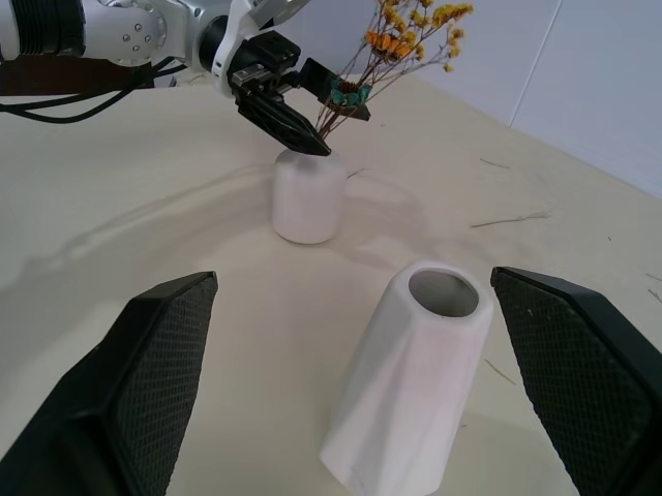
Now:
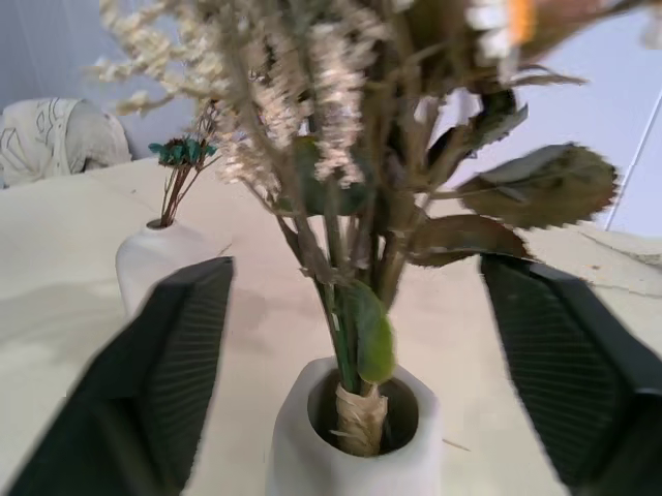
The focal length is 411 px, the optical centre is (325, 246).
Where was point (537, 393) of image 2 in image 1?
on the gripper
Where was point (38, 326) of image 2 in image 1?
[197, 189]
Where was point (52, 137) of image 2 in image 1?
hidden
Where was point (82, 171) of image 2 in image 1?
hidden
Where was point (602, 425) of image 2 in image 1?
on the gripper
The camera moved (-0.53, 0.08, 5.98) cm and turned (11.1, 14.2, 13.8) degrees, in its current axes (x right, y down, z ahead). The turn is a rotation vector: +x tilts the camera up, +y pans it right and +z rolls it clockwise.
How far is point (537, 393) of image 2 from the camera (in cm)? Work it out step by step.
In image 1: it moves with the camera, so can't triangulate
Estimated depth ~ 7.8 cm
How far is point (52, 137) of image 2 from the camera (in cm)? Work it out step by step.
In image 1: hidden, so can't triangulate
Estimated depth ~ 108.4 cm
